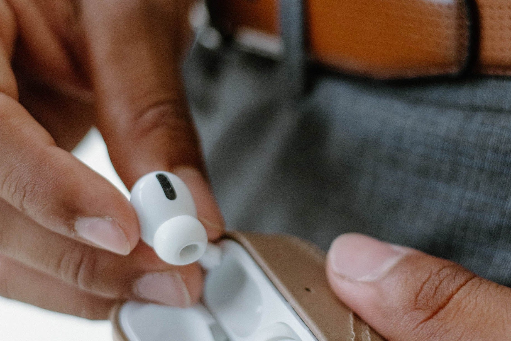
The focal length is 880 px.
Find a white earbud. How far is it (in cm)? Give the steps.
Position in the image: (168, 218)
Opposite edges: (147, 174), (191, 263)
Span in pixels = sqrt((191 - 147)^2 + (263 - 174)^2) = 99 px
Actual span: about 2.4 cm
Distance from the camera = focal length * actual span / span in pixels = 880 * 2.4 / 99 = 21.3 cm
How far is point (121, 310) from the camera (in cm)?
23.0
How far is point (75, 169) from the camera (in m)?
0.21
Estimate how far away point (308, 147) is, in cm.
28.6
